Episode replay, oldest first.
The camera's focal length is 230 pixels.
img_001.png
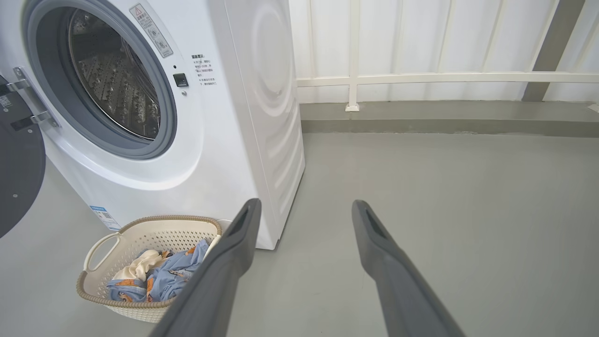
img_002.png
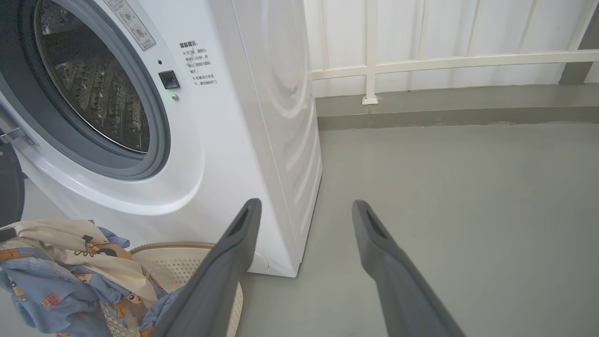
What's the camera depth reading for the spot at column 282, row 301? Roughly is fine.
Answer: I'd estimate 49 centimetres.
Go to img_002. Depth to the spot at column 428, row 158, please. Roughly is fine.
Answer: Looks like 81 centimetres.
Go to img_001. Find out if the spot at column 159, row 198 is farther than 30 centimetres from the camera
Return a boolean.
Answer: true
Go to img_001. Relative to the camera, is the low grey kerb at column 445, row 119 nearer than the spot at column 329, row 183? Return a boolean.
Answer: false
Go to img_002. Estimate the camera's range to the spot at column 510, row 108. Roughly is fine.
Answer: The depth is 87 centimetres.
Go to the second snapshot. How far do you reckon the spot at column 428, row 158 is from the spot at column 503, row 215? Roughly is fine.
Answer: 29 centimetres or so.
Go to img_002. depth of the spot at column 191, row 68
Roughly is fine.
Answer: Depth: 26 centimetres.
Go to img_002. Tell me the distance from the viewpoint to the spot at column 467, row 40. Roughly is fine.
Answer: 89 centimetres.
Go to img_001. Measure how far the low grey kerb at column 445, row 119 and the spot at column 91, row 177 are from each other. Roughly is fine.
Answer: Estimated: 129 centimetres.
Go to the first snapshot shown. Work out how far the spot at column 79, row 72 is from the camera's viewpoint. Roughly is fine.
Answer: Somewhere near 51 centimetres.
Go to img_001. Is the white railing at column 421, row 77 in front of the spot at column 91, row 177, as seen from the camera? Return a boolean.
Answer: false
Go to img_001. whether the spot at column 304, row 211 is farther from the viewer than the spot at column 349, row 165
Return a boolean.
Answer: false
